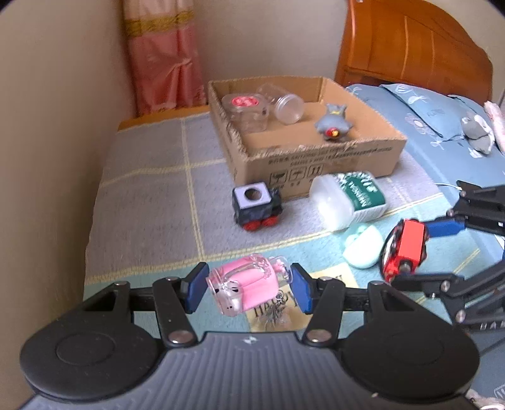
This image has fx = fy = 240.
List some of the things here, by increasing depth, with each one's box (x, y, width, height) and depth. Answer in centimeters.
- toy train car: [232, 182, 50, 49]; 22.8 cm
- mint green plastic object: [342, 224, 42, 45]; 23.1 cm
- cardboard box: [208, 76, 199, 123]; 23.6 cm
- white plastic bottle: [309, 172, 78, 59]; 24.2 cm
- gray toy figure: [315, 103, 38, 38]; 31.9 cm
- clear plastic jar: [221, 93, 48, 40]; 33.9 cm
- clear plastic jar: [257, 83, 47, 42]; 36.1 cm
- pink curtain: [124, 0, 82, 114]; 63.2 cm

